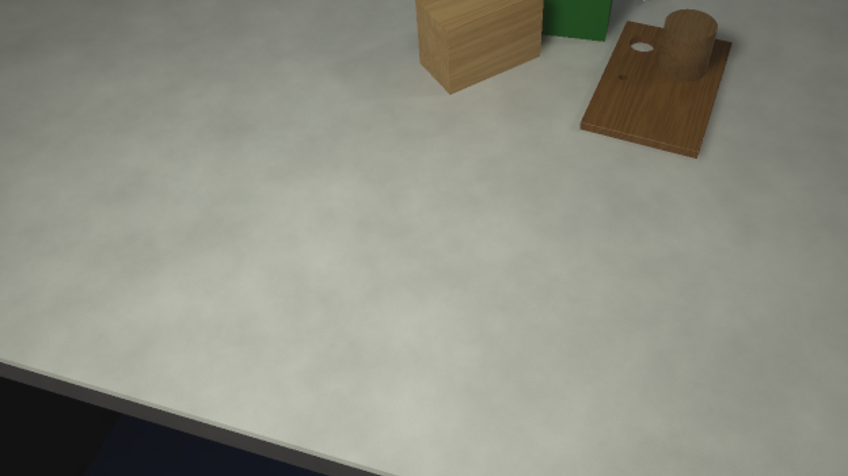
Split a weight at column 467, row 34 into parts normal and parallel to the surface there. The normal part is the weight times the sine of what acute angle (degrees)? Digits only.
0
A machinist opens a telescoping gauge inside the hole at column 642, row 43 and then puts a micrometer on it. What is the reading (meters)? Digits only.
0.024
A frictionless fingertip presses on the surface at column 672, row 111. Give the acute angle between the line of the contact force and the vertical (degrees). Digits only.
0
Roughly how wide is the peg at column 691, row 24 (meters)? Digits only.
0.044
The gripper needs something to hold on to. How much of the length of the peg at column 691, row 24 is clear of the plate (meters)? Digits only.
0.046
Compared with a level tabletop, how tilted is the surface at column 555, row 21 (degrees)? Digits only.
90
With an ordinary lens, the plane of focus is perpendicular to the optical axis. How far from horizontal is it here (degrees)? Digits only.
39
